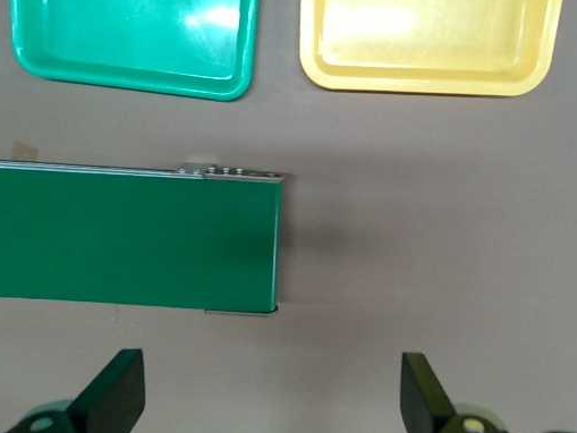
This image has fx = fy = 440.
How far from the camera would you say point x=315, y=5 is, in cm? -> 44.1 cm
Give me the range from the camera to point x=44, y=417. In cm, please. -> 11.2 cm
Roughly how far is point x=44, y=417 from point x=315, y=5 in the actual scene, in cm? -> 43.3 cm
